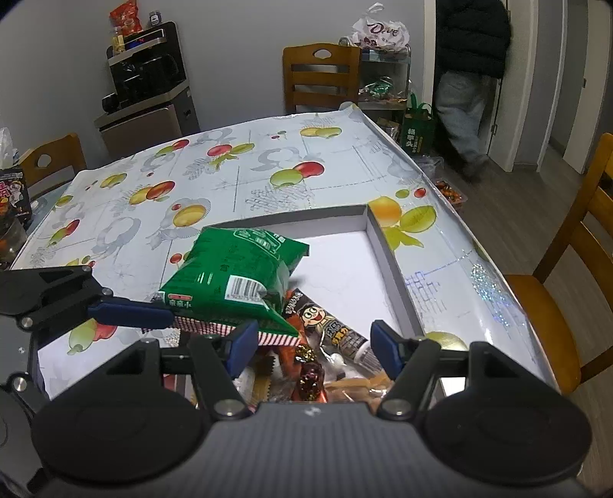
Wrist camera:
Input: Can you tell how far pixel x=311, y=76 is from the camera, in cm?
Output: About 124.5 centimeters.
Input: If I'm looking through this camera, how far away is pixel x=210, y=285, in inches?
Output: About 7.0 inches.
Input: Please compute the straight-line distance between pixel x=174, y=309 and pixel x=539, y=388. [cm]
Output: About 19.9 centimeters.
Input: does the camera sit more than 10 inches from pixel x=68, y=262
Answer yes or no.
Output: Yes.
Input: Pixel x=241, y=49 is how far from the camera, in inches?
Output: About 45.8 inches.
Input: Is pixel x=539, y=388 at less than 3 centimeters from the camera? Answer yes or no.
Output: No.
